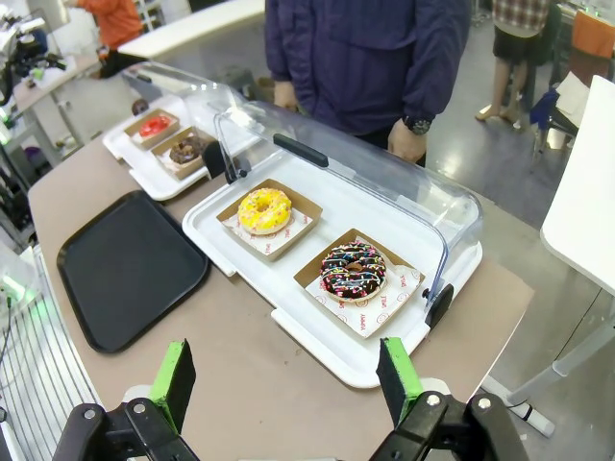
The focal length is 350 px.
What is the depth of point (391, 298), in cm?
46.2
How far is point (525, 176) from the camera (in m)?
1.867
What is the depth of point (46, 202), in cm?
77.2
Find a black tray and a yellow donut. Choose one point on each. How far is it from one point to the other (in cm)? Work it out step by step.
Black tray: at (128, 268), depth ≈ 58.8 cm
Yellow donut: at (264, 210), depth ≈ 59.1 cm
Offset across the image ≈ 28.1 cm
Depth offset = 59.1 - 58.8 = 0.3 cm
Total distance = √(offset across the image² + depth offset²) = √(28.1² + 0.3²) = 28.1 cm
